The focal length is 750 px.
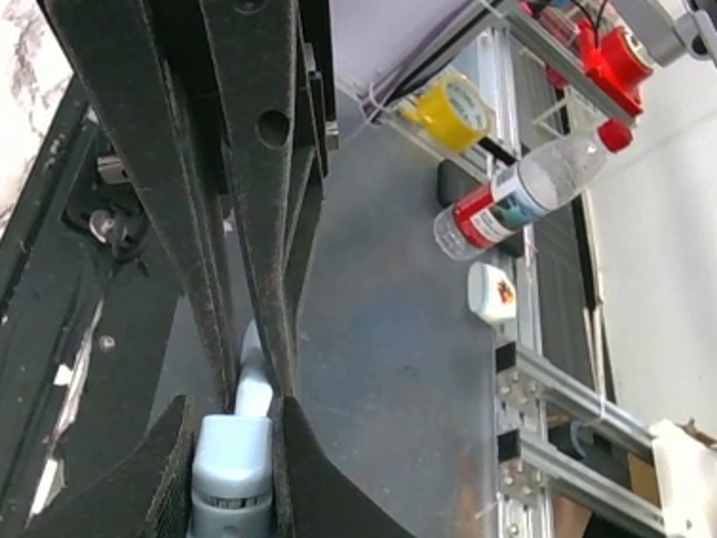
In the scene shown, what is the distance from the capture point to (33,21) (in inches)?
24.43

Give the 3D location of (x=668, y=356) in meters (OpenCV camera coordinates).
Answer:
(0.994, 0.288, 2.518)

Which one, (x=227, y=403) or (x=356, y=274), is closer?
(x=227, y=403)

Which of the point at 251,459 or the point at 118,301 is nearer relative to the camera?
the point at 251,459

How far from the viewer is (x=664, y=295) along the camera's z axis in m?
2.627

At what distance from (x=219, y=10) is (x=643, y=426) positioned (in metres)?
0.929

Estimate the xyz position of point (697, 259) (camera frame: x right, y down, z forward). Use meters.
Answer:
(1.102, -0.026, 2.590)

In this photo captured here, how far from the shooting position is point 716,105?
2809 millimetres

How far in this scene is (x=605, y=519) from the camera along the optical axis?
93.3cm

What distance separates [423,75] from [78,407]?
56.7 cm

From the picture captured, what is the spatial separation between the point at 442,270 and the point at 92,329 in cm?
44.6

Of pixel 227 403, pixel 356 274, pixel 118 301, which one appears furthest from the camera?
pixel 356 274

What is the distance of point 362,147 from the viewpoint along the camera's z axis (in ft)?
2.848

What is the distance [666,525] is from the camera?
0.891 m

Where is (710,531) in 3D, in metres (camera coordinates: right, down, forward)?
(0.404, 0.305, 0.890)

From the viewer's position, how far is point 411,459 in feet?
2.274

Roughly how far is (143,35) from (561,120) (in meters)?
3.311

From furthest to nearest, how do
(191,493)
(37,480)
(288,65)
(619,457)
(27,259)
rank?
(619,457) > (27,259) > (37,480) > (288,65) > (191,493)

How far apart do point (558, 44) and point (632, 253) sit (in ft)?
5.281

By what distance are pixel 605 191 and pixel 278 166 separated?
9.923 ft

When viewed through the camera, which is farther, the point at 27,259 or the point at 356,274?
the point at 356,274

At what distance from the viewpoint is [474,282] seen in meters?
0.877

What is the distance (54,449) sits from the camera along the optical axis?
0.465 m
